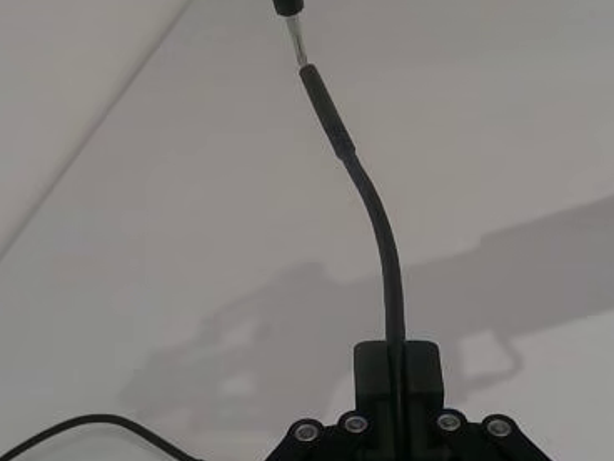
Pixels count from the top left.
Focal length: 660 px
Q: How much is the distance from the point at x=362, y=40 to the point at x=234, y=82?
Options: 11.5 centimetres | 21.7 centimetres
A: 11.5 centimetres
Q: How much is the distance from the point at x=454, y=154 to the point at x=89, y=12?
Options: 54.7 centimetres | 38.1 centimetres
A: 38.1 centimetres
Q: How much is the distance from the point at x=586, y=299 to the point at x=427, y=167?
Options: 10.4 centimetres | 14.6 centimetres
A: 14.6 centimetres
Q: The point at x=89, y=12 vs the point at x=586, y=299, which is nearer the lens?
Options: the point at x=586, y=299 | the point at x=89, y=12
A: the point at x=586, y=299
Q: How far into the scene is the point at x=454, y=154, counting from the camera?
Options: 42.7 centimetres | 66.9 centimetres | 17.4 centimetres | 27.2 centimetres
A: 42.7 centimetres
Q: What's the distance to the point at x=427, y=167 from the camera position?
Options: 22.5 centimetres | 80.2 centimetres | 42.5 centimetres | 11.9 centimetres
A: 42.5 centimetres
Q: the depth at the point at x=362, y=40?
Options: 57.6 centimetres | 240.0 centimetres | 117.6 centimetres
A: 57.6 centimetres
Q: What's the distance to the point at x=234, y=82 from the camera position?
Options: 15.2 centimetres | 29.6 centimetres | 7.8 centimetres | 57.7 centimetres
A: 57.7 centimetres
